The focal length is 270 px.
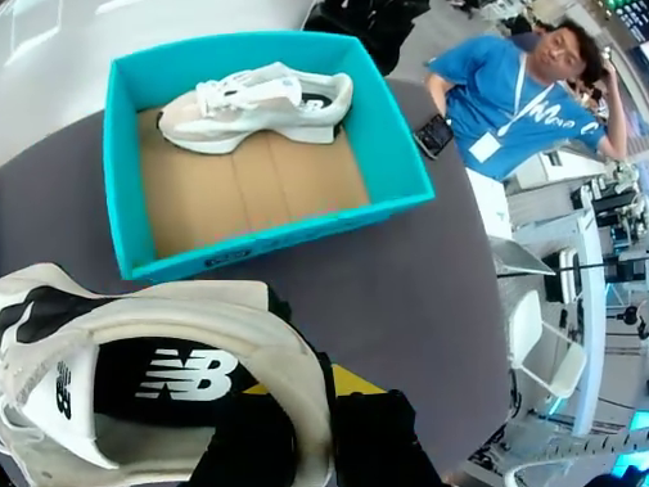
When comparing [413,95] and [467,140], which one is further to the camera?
[467,140]

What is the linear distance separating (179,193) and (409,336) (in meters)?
0.445

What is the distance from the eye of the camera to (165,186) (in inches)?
13.39

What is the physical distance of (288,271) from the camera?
39.2 centimetres

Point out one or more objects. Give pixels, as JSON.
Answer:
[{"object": "shoebox", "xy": [271, 240]}, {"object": "held sneaker", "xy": [144, 377]}]

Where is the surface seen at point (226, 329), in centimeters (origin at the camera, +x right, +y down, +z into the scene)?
(-3.0, 2.6, 7.7)

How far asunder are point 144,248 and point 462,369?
0.617 meters

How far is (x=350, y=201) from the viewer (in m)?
0.442

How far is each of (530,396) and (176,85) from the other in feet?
10.484

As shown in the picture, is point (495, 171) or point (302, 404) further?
point (495, 171)

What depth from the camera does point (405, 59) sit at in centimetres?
172.5

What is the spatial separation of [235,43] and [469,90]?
31.29 inches

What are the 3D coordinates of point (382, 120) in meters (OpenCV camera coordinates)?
(0.087, -0.187, 0.374)

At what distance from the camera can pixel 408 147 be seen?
1.137ft

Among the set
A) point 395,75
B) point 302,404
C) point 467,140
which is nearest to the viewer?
point 302,404

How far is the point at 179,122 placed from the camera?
0.993 feet

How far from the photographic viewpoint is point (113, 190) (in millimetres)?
199

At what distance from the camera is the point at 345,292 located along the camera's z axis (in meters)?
0.418
